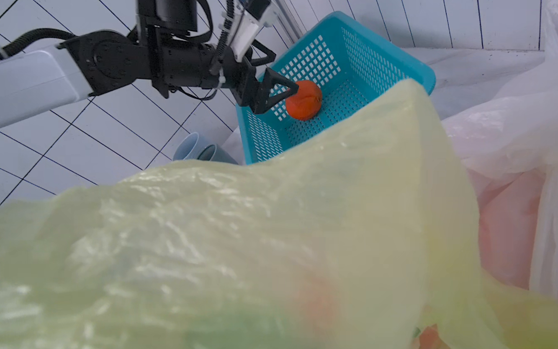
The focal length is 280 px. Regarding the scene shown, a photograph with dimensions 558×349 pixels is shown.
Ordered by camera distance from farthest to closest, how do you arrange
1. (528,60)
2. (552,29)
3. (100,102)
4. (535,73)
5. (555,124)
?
1. (100,102)
2. (528,60)
3. (552,29)
4. (535,73)
5. (555,124)

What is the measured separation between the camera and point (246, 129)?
516 millimetres

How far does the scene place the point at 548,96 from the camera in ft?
0.592

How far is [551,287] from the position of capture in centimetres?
15.4

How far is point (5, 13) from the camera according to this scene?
587mm

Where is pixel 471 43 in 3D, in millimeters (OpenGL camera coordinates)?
(315, 199, -434)

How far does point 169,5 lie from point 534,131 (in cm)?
40.8

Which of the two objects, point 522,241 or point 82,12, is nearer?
point 522,241

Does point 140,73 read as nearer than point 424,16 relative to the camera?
Yes

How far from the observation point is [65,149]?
2.229 ft

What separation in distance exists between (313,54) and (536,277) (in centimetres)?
51.6

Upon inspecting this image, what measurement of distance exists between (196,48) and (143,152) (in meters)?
0.420

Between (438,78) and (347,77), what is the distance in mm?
193

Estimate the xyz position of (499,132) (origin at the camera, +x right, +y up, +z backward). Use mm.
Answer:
(173, 31, -201)

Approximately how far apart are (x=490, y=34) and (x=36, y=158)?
878 millimetres

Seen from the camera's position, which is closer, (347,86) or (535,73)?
(535,73)

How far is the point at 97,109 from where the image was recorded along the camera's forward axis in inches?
27.13

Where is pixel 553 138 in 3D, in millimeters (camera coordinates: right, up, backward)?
(193, 24, -176)

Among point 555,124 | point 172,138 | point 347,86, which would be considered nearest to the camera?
point 555,124

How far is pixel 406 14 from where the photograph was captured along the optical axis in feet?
1.624

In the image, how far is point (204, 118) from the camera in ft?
2.643

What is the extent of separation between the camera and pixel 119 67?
381 millimetres

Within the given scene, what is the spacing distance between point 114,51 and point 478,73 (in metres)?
0.488
